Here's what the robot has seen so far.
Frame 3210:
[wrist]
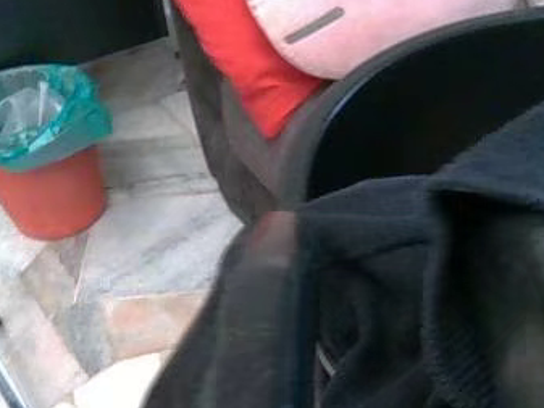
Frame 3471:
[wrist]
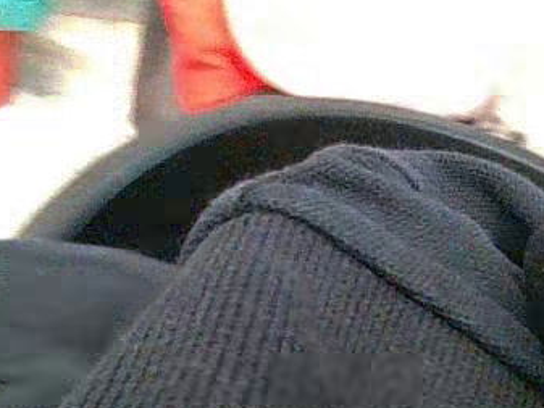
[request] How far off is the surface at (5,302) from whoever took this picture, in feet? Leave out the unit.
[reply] 0.3
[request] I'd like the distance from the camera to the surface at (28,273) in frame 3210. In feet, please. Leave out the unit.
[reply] 4.0
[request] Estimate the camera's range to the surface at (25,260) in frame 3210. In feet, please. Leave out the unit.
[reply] 4.1
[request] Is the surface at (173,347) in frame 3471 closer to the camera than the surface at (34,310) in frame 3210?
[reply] Yes
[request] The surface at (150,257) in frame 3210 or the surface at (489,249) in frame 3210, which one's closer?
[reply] surface at (489,249) in frame 3210
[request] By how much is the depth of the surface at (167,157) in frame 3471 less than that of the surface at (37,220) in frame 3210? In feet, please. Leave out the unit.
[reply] 3.5
